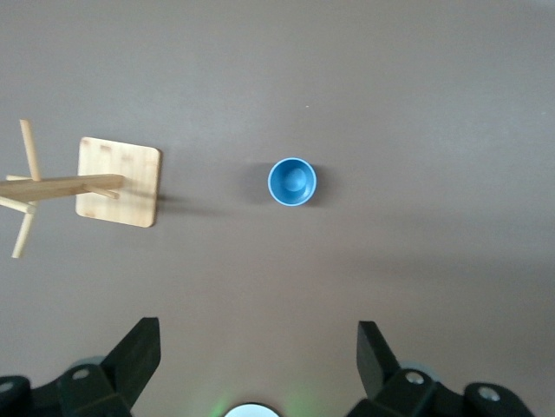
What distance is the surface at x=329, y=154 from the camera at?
647 mm
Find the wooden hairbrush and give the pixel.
no wooden hairbrush visible
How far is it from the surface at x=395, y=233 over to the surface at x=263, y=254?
267 mm
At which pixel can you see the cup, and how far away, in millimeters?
x=292, y=182, 650 mm
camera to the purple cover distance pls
no purple cover visible
